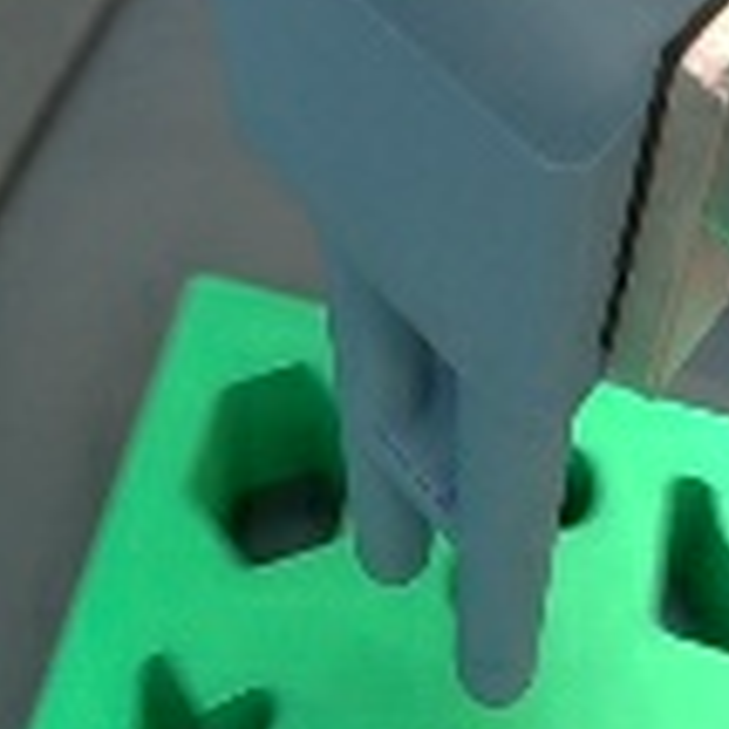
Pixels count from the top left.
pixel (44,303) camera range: 41 cm
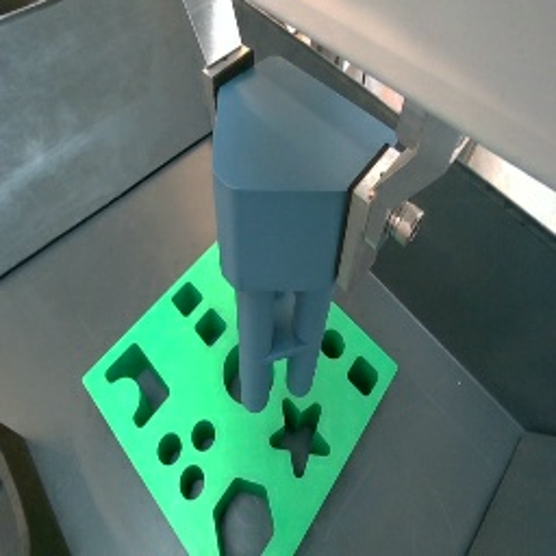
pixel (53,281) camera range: 44 cm
